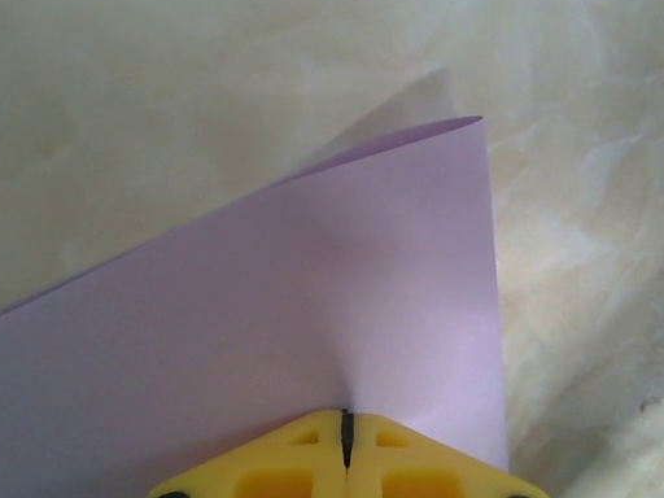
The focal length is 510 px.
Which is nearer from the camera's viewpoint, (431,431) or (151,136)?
(151,136)

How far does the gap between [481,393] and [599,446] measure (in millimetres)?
75

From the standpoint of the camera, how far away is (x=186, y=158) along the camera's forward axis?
6.4 centimetres

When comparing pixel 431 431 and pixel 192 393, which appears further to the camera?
pixel 431 431

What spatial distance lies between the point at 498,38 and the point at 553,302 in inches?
2.50

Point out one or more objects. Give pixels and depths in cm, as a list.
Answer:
- sheet (262, 301): 7.7 cm

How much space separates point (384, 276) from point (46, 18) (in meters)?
0.059

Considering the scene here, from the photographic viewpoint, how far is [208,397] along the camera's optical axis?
78mm

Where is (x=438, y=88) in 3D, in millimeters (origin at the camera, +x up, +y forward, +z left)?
(25, 81, -17)

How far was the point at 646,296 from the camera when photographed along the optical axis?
14.2cm

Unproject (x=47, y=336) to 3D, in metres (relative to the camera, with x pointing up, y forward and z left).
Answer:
(-0.011, 0.063, 0.035)

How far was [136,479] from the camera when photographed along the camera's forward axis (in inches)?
3.03

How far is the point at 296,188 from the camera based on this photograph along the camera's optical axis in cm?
7.3

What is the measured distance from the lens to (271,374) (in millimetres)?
82

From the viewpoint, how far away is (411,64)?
0.077 meters

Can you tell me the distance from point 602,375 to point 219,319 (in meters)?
0.120

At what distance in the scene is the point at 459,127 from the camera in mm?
85
